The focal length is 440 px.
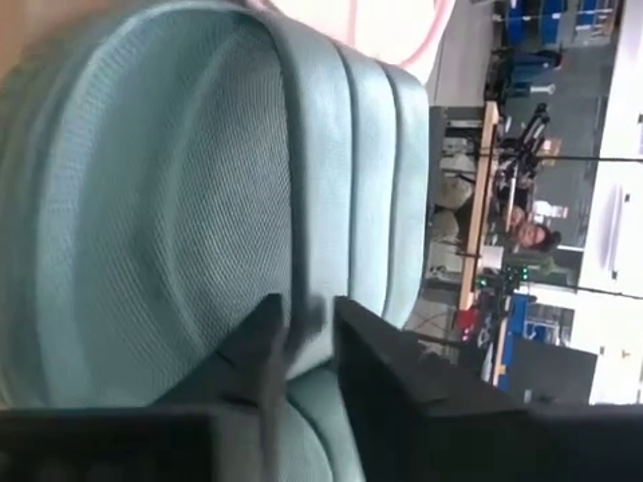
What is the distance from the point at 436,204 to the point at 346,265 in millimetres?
2880

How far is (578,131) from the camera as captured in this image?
4780 mm

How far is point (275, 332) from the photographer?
8.3 cm

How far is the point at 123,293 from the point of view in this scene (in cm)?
10.0

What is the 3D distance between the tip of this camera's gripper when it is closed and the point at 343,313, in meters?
0.015

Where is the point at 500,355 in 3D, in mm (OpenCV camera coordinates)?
(1092, 705, 2802)

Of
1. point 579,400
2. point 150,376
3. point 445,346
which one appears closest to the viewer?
point 150,376

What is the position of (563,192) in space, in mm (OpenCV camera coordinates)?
(2233, -456, 4270)

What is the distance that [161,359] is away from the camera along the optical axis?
10.7 cm

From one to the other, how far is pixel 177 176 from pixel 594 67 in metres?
5.836

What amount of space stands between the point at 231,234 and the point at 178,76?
4.2 centimetres

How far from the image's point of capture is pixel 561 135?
484.7 cm

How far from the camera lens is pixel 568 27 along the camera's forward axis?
16.705 ft

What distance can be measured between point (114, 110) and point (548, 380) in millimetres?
3003

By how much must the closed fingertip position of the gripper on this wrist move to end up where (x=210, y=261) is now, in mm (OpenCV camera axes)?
(-28, -12, 3)

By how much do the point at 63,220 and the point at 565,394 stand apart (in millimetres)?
3018

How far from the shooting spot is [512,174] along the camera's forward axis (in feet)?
9.735

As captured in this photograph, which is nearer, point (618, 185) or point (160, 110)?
point (160, 110)

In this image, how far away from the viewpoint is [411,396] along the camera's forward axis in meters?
0.064

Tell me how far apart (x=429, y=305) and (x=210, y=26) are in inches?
119.91

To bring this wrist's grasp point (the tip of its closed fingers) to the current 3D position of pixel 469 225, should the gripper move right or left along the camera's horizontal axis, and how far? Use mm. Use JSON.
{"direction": "right", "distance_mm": 886}

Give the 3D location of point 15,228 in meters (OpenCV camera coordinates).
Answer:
(-0.062, -0.003, 0.083)

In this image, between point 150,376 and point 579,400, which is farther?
point 579,400

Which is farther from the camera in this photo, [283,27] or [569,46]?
[569,46]

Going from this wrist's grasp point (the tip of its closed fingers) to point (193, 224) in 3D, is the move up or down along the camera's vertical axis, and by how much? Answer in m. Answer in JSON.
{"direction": "up", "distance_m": 0.022}

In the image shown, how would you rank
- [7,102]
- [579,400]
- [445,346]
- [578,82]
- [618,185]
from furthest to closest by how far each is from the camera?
[578,82], [618,185], [445,346], [579,400], [7,102]

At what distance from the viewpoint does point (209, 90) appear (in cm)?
10.9
